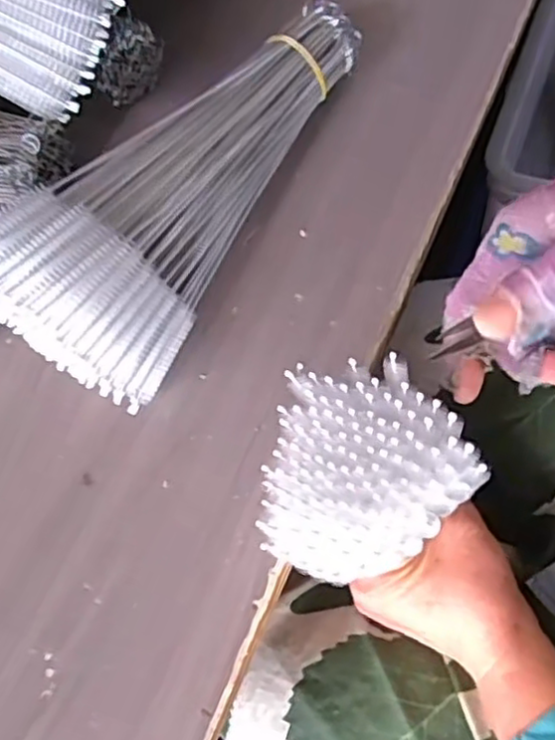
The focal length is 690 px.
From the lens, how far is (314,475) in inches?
11.40

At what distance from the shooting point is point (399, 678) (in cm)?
36.4

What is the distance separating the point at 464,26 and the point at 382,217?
0.480 feet

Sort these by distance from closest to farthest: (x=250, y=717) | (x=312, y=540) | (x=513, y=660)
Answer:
(x=312, y=540), (x=513, y=660), (x=250, y=717)

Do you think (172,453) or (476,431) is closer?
(172,453)

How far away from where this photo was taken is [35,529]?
0.336m

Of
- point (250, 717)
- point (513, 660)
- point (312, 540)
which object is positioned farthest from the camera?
point (250, 717)

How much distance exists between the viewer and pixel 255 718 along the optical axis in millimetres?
379

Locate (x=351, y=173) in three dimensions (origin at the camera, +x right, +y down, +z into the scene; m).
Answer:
(0.043, -0.114, 0.401)

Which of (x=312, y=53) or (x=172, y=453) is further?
(x=312, y=53)

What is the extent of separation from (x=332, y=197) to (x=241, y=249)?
6.0 centimetres

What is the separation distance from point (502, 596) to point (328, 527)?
10.9 centimetres

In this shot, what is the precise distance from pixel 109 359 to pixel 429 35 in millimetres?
290

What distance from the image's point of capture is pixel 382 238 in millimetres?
382

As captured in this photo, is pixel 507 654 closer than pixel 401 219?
Yes

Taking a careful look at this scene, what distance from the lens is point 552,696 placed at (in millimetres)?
304

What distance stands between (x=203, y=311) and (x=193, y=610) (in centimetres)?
15.4

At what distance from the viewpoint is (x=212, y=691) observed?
0.992ft

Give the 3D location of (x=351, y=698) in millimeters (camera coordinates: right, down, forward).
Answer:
(40, 176, 365)

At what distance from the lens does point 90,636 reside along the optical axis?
0.316 metres

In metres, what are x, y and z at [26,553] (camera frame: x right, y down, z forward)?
(-0.120, 0.088, 0.332)

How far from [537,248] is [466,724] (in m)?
0.244

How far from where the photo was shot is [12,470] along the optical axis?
34.7 centimetres
